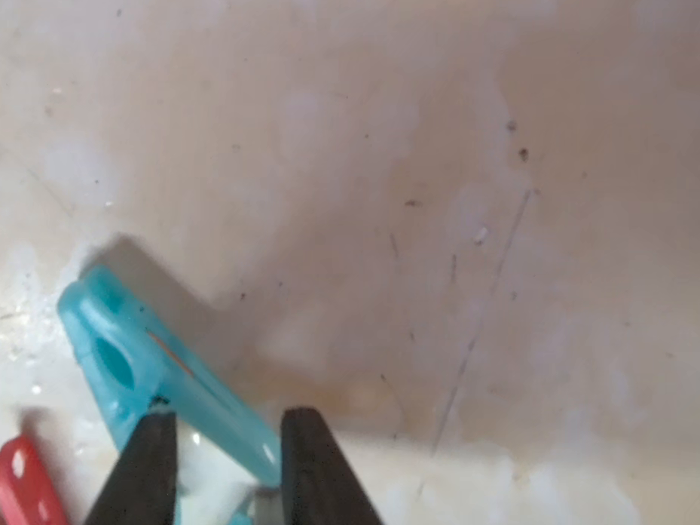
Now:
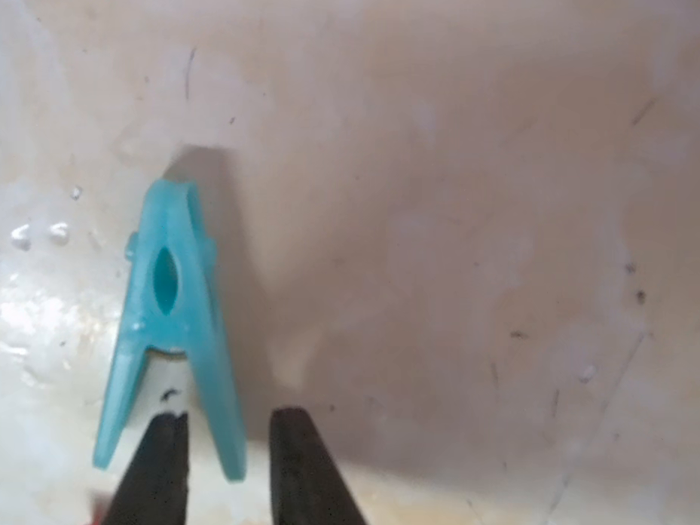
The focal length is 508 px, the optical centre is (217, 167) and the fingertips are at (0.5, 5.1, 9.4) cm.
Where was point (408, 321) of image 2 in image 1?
[307, 201]
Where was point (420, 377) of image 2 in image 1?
[324, 256]
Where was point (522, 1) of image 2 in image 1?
out of view
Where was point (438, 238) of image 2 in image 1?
[328, 115]
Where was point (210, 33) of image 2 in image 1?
out of view
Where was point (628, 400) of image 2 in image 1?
[521, 258]
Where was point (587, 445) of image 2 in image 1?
[487, 307]
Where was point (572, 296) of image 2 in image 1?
[459, 161]
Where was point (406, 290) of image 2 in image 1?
[302, 168]
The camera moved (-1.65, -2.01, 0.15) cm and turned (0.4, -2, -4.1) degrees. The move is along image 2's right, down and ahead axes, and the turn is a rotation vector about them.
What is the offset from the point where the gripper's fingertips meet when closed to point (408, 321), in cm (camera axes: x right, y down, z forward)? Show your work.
Same point in image 1: (307, 201)
Lens distortion: small
Without the rotation = (307, 201) rotated by (-0.4, 2, 4.1) degrees = (323, 212)
Parallax in y = 212 - 321 = -109 px
Pixels from centre = 212 - 167 = 45 px
Depth = (focal length * move down - pixels from centre * move ahead) / parallax = (508 * (-2.01) - 45 * 0.15) / (-109) = (-1021.08 - 6.75) / (-109) = -1027.83 / (-109) = 9.4 cm
Right of the camera: about 3.6 cm
Down from the camera: about 2.7 cm
Offset = (right, down, depth) - fingertips = (3.6, 2.7, 9.4) - (0.5, 5.1, 9.4) = (3.1, -2.4, 0.0) cm
Between the fingers? no
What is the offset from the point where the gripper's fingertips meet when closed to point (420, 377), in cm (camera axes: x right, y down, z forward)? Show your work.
Same point in image 1: (324, 256)
Lens distortion: small
Without the rotation = (324, 256) rotated by (-0.4, 2, 4.1) degrees = (336, 268)
Parallax in y = 268 - 377 = -109 px
Pixels from centre = 268 - 167 = 101 px
Depth = (focal length * move down - pixels from centre * move ahead) / parallax = (508 * (-2.01) - 101 * 0.15) / (-109) = (-1021.08 - 15.15) / (-109) = -1036.23 / (-109) = 9.5 cm
Right of the camera: about 3.8 cm
Down from the camera: about 3.7 cm
Offset = (right, down, depth) - fingertips = (3.8, 3.7, 9.5) - (0.5, 5.1, 9.4) = (3.3, -1.4, 0.1) cm
Between the fingers? maybe
